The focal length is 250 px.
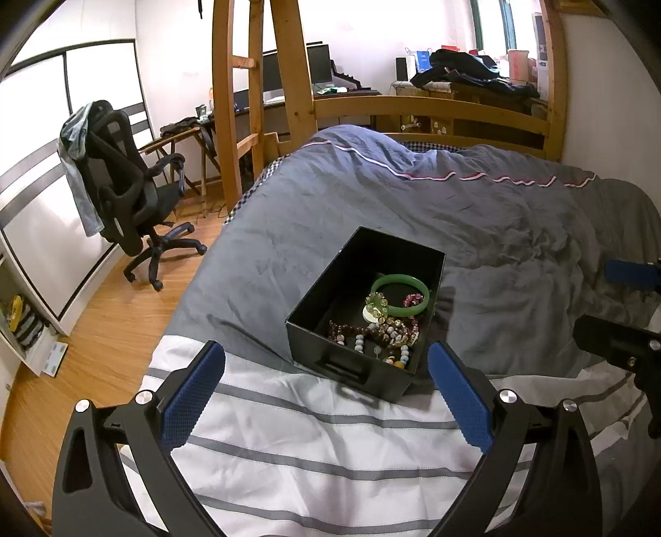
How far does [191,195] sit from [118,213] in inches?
52.32

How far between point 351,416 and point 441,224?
1.139 feet

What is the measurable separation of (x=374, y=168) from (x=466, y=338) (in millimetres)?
409

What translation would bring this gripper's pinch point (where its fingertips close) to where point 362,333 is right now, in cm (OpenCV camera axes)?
(3.7, 2.9, 14.2)

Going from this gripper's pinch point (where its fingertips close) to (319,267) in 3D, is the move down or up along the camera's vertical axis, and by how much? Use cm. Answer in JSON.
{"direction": "up", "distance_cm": 4.6}

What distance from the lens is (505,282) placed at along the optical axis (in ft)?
1.01

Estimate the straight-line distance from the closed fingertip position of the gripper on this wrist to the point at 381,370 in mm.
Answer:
83

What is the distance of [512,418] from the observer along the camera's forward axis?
0.05 metres

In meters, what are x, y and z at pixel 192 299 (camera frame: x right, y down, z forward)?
(-0.155, 0.028, 0.262)

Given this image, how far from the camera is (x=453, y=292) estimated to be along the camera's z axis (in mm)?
312

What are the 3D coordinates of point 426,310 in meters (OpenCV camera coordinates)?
(0.113, 0.040, 0.277)

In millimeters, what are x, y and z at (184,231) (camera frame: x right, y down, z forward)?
(-1029, -310, 1594)

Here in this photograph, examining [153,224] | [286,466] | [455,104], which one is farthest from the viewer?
[153,224]

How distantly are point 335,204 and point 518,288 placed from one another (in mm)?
326

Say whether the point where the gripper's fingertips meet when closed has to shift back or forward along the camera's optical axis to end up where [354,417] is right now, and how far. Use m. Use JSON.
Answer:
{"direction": "forward", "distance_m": 0.073}

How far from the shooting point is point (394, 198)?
0.45 meters

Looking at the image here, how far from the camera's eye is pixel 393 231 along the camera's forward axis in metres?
0.40

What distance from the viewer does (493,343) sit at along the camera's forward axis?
0.24m

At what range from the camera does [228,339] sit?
0.23 metres

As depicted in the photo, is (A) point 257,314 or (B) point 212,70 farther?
(B) point 212,70

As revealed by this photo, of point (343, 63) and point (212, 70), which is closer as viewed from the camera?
point (212, 70)

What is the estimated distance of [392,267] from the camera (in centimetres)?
33.8

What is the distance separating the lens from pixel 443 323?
0.28m

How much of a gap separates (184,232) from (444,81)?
1.80m

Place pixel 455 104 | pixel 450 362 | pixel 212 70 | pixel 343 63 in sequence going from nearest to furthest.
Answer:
pixel 450 362
pixel 212 70
pixel 455 104
pixel 343 63

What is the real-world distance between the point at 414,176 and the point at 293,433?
1.874ft

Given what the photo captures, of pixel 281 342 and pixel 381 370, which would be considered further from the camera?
pixel 281 342
